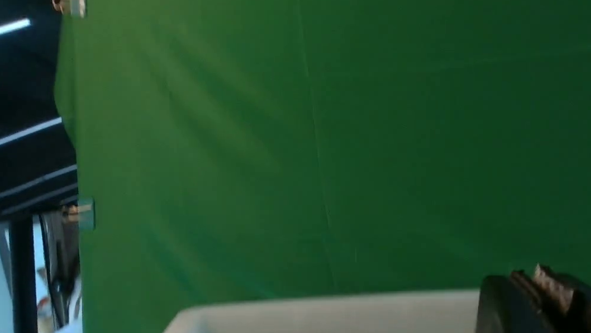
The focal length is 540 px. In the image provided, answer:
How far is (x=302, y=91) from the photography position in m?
0.690

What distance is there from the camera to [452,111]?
67.3 cm

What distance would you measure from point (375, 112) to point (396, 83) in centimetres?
4.5

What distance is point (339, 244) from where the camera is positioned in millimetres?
690

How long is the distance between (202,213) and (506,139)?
0.402m

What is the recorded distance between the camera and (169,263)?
2.359 ft

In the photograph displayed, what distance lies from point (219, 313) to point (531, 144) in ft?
1.434

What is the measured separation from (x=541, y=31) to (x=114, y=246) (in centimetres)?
62.8

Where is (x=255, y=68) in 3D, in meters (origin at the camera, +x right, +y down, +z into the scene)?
(-0.051, -0.126, 0.696)

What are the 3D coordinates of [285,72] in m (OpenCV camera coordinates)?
(-0.013, -0.121, 0.692)

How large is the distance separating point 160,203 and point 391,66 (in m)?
0.353

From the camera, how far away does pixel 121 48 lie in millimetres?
749

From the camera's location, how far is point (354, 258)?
27.07 inches

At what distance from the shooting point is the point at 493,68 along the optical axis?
667 millimetres

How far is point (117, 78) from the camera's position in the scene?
754mm

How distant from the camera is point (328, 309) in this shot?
62.6 centimetres

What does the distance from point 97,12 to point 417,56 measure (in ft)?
1.428

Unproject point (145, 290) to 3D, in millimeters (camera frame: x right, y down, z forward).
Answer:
(-201, 167, 733)
